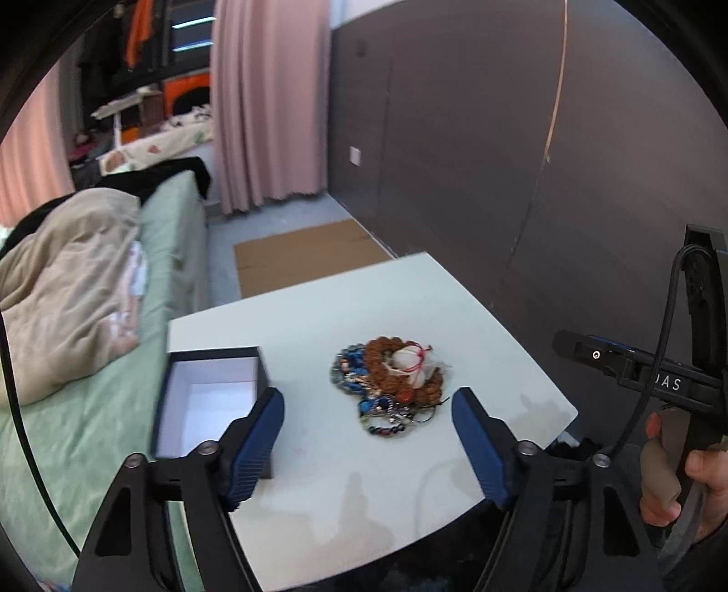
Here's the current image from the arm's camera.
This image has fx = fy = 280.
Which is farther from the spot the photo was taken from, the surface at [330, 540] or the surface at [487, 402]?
the surface at [487, 402]
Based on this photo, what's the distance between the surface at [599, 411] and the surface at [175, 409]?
33.5 in
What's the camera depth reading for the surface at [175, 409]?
8.9 in
